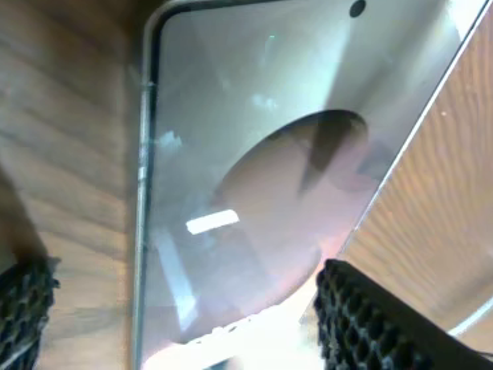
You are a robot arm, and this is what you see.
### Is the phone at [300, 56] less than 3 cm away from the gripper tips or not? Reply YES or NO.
NO

